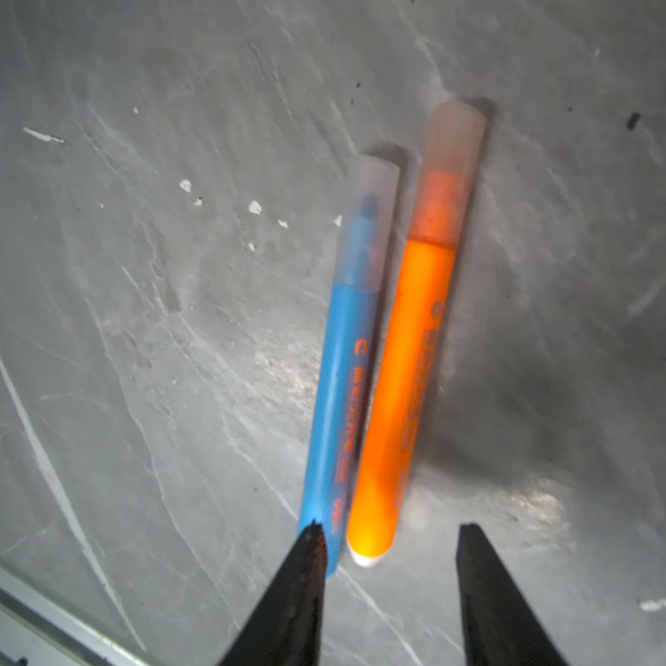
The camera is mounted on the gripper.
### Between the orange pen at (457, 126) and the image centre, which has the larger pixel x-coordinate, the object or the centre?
the object

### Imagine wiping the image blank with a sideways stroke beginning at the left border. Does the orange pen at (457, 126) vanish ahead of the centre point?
no

